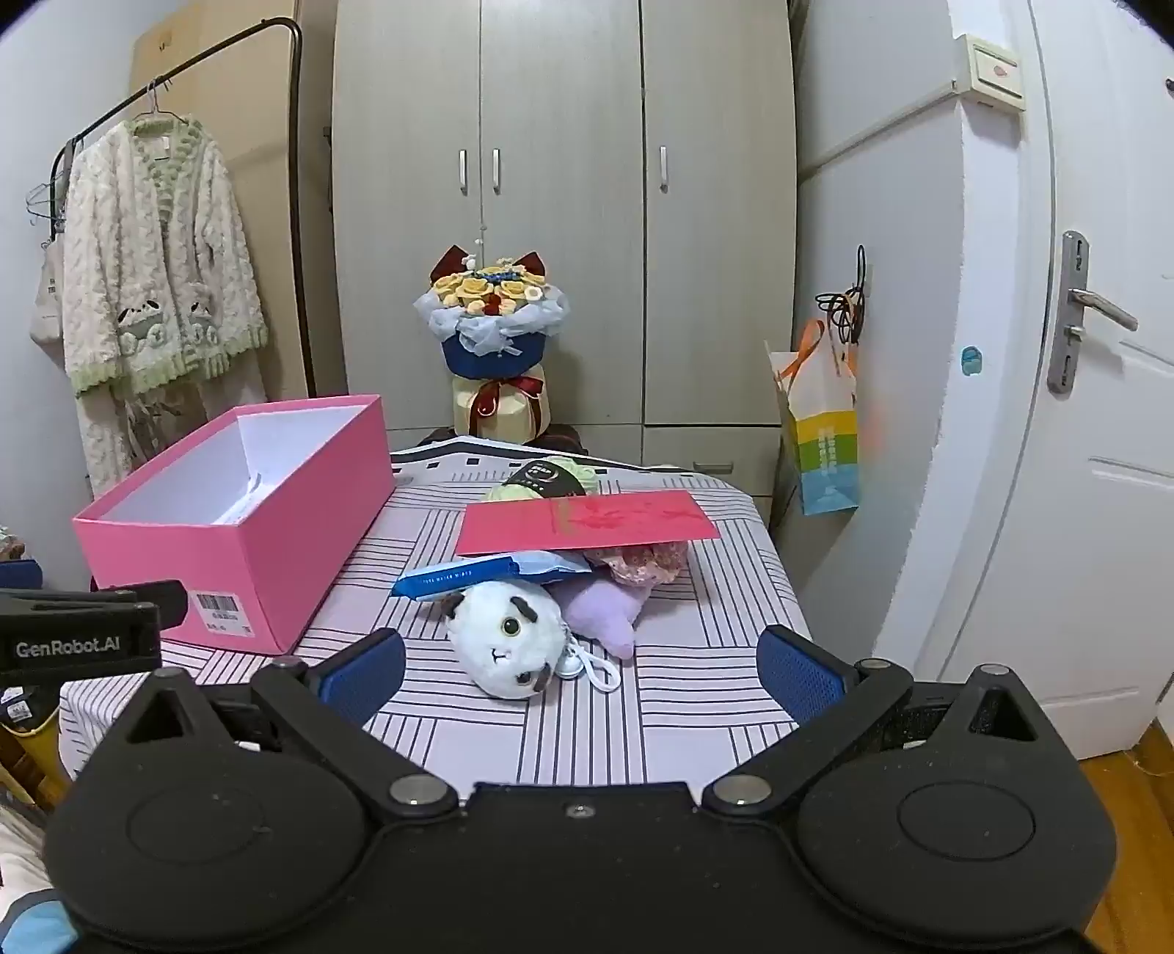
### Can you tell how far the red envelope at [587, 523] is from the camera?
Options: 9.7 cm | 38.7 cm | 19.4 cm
38.7 cm

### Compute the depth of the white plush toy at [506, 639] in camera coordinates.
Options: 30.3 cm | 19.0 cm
30.3 cm

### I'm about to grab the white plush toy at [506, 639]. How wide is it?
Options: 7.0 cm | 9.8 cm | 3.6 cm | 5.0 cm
7.0 cm

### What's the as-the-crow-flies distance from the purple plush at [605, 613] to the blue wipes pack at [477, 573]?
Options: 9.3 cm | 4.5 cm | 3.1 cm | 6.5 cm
9.3 cm

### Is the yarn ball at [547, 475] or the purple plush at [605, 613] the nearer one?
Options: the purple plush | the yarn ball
the purple plush

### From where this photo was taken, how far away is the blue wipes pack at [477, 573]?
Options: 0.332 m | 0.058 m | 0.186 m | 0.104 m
0.332 m

